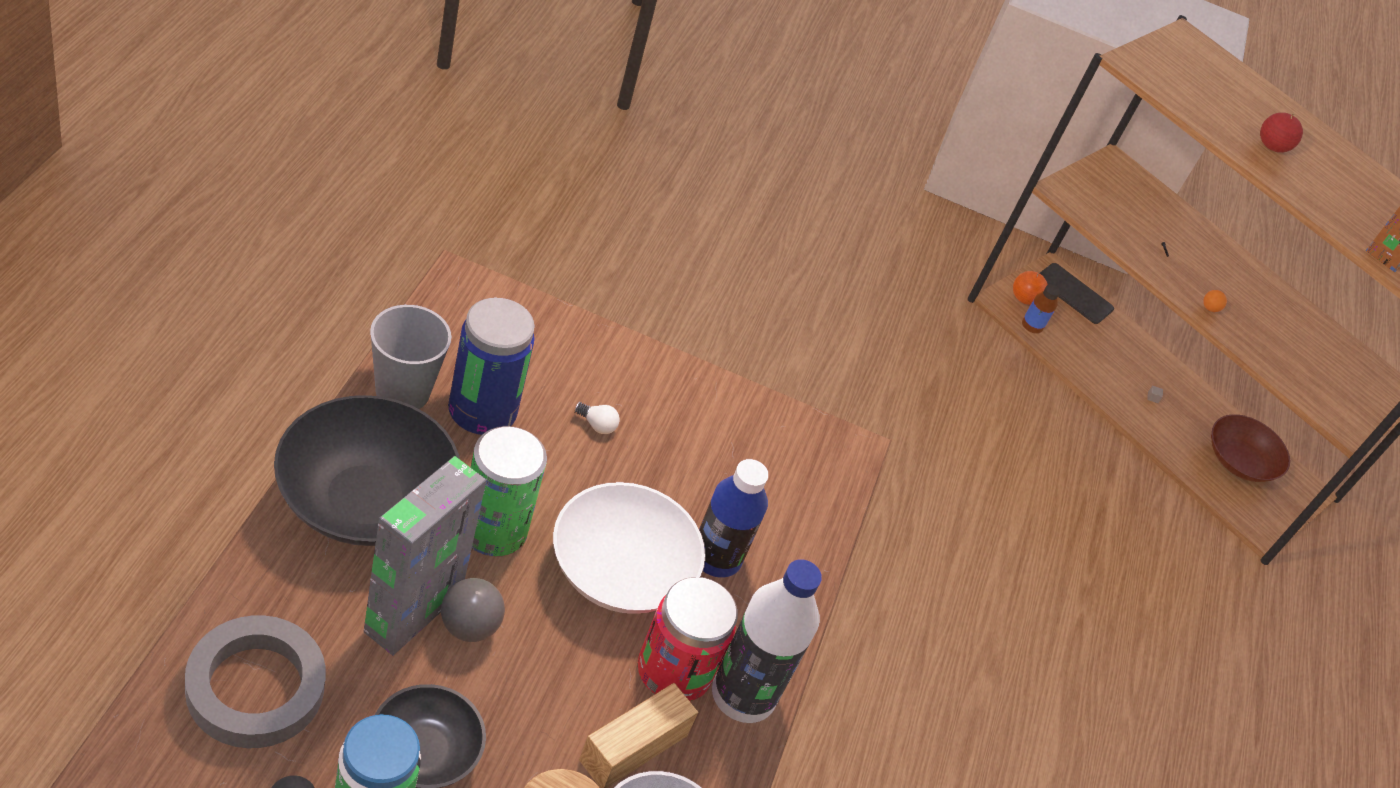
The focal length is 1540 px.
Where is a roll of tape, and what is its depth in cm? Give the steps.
Pixel: (255, 724)
Edges: (185, 681), (324, 681)
Size in pixels = 324 - 185 = 139 px
True size ≈ 11.2 cm
Depth = focal length * true size / size in pixels = 1540 * 11.2 / 139 = 124.1 cm
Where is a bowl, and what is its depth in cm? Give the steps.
Pixel: (626, 546)
Edges: (573, 585), (678, 504)
Size in pixels = sqrt((678 - 573)^2 + (585 - 504)^2) = 133 px
True size ≈ 13.1 cm
Depth = focal length * true size / size in pixels = 1540 * 13.1 / 133 = 151.7 cm
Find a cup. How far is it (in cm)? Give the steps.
Pixel: (412, 344)
Edges: (390, 398), (419, 306)
Size in pixels = sqrt((419 - 390)^2 + (398 - 306)^2) = 96 px
True size ≈ 9.6 cm
Depth = focal length * true size / size in pixels = 1540 * 9.6 / 96 = 154.0 cm
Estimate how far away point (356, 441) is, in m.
1.495
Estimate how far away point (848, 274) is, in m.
3.062
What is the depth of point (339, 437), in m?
1.487
